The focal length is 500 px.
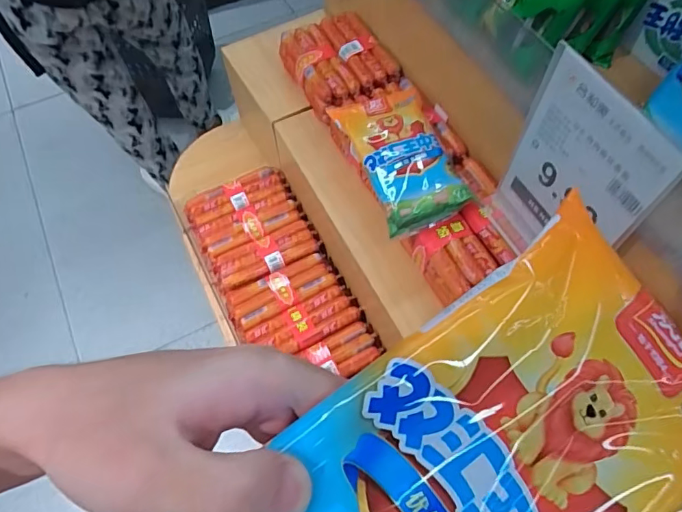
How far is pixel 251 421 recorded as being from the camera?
17.6cm

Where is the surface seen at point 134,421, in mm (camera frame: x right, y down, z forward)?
(-66, 53, 160)

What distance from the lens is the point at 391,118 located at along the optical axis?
25.31 inches

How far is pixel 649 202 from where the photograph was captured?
1.325 ft

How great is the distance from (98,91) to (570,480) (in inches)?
57.40

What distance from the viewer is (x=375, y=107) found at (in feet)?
2.18

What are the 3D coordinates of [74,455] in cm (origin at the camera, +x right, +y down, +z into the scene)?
(-8.5, 6.4, 15.9)

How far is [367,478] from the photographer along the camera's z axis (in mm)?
159

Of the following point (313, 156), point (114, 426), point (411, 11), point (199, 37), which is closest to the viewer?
point (114, 426)

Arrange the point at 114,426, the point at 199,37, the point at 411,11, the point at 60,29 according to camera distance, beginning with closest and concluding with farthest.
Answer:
the point at 114,426, the point at 411,11, the point at 60,29, the point at 199,37

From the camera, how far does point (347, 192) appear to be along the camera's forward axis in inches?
28.53

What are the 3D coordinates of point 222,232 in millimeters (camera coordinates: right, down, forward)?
(-195, -39, 816)

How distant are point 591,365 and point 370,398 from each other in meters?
0.08

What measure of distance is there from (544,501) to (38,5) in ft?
4.09

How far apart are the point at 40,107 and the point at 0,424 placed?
269.5 cm

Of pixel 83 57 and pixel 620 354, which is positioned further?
pixel 83 57

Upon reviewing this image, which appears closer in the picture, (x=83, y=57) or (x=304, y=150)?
(x=304, y=150)

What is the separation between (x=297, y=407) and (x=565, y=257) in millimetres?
111

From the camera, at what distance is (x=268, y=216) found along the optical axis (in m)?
0.82

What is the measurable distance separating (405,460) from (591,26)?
511mm

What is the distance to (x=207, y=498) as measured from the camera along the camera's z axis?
141 mm

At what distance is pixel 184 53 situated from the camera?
1551 mm

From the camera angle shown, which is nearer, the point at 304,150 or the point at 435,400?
the point at 435,400
